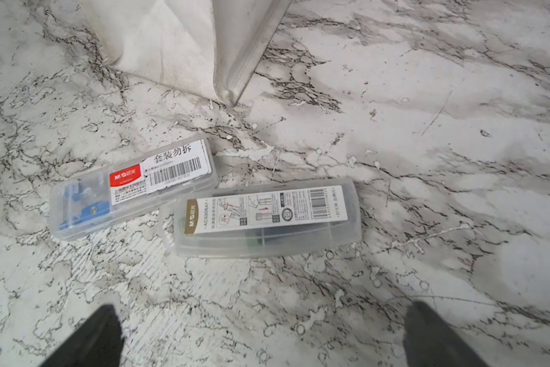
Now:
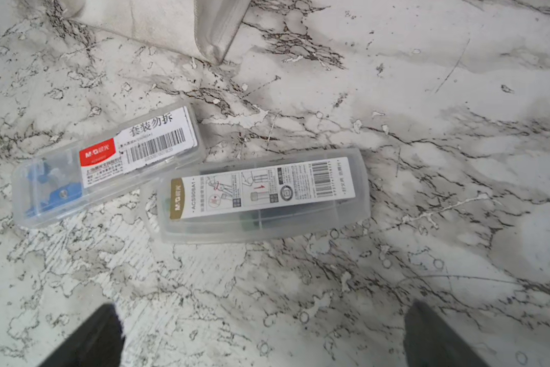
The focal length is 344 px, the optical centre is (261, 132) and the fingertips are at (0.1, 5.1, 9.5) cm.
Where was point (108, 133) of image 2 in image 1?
[134, 160]
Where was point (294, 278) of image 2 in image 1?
[293, 293]
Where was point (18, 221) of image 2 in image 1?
[51, 233]
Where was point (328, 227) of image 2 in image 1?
[324, 248]
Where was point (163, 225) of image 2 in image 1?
[178, 240]
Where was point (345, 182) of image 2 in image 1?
[339, 206]
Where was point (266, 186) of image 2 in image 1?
[269, 208]
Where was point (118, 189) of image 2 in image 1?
[140, 208]
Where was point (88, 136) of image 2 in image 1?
[117, 163]
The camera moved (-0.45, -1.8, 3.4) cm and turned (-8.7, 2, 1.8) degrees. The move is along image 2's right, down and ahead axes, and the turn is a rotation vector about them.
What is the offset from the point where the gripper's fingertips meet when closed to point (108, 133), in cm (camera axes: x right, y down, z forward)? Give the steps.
Match in image 1: (134, 160)
Lens distortion: small, but non-square pixels can throw off triangulation
Estimated depth ≈ 23.4 cm
Right of the camera = (x − centre x) × depth / focal length = (108 − 261) × 23.4 / 344 = -10.4 cm
Down from the camera = (y − centre y) × depth / focal length = (133 − 132) × 23.4 / 344 = 0.1 cm
Offset = (right, down, depth) − fingertips = (-10.4, 0.1, 23.4) − (0.1, 5.1, 9.5) = (-10.5, -5.0, 13.9) cm
Is that point where the fingertips would close? no
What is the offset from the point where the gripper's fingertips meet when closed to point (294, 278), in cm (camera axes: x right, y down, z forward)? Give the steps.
Match in image 1: (293, 293)
Lens distortion: small
With the camera's turn undone = (293, 293) rotated by (8.7, -2, -1.8) degrees = (283, 232)
Disparity in y = 232 − 278 = -46 px
Pixels from centre = 232 − 132 = 100 px
Depth = (focal length × move down − pixels from centre × move ahead) / disparity = (344 × (-1.8) − 100 × 3.4) / (-46) = (-619.2 − 340) / (-46) = -959.2 / (-46) = 20.9 cm
Right of the camera ≈ 2.0 cm
Down from the camera ≈ 8.2 cm
Offset = (right, down, depth) − fingertips = (2.0, 8.2, 20.9) − (0.1, 5.1, 9.5) = (1.9, 3.1, 11.4) cm
Is that point where the fingertips would close? no
